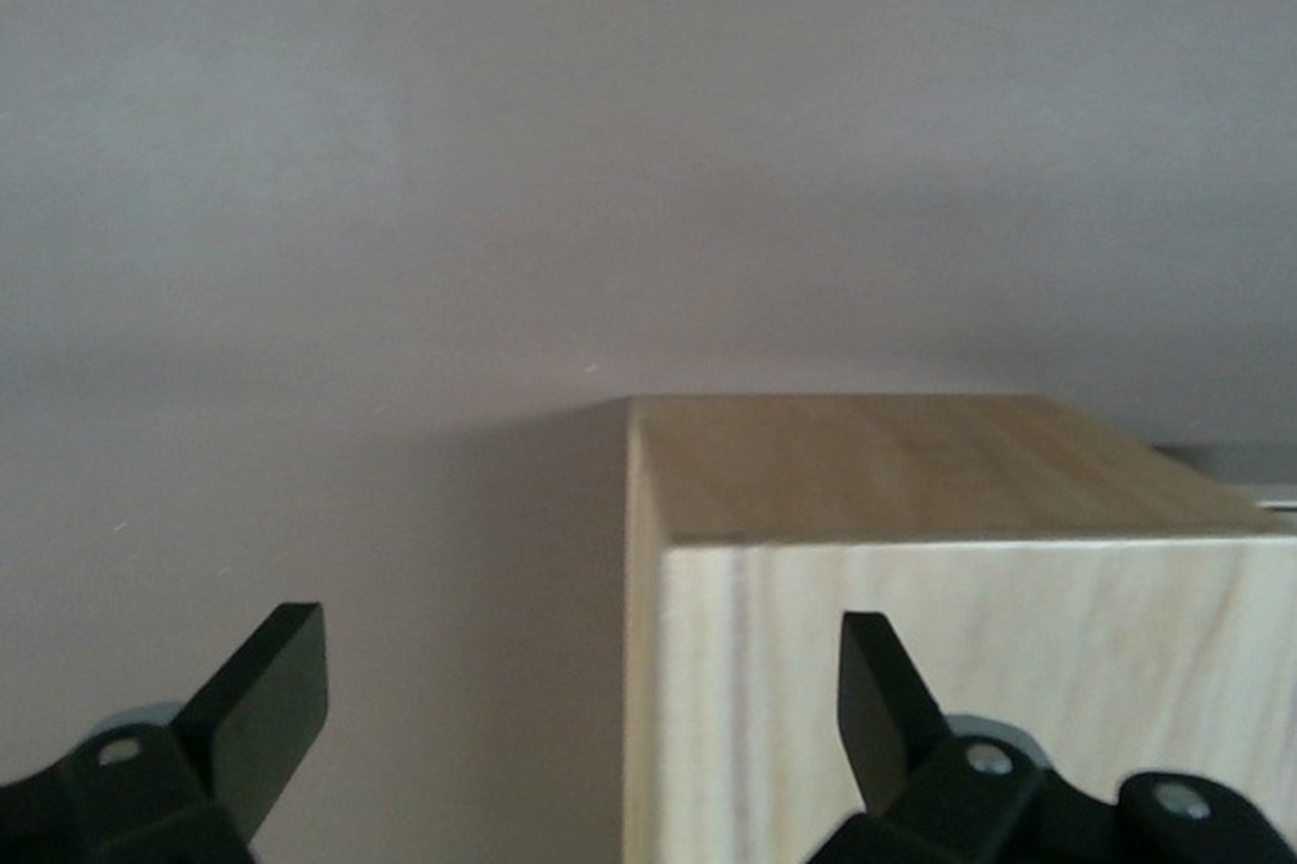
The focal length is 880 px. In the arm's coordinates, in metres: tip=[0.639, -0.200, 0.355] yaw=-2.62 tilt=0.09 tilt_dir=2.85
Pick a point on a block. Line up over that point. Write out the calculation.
Block: at (1086, 594)
Going straight down, the gripper lands at: (582, 343)
Error right in the image: about 0.194 m
Error up in the image: about -0.072 m
Image right, in the arm's axes = (cos(yaw), sin(yaw)) = (cos(-2.62), sin(-2.62)) = (-0.867, -0.498)
Image up, in the arm's axes = (-sin(yaw), cos(yaw)) = (0.498, -0.867)
Move = error right * image right + error up * image up = 0.194 * (-0.867, -0.498) + (-0.072) * (0.498, -0.867) = (-0.204, -0.034) m
New position = tip + move = (0.639, -0.200) + (-0.204, -0.034) = (0.435, -0.234) m
Distance to move = sqrt((-0.204)^2 + (-0.034)^2) = 0.207 m
Lined up already (within 0.02 m)? 0.207 >= 0.02, so no
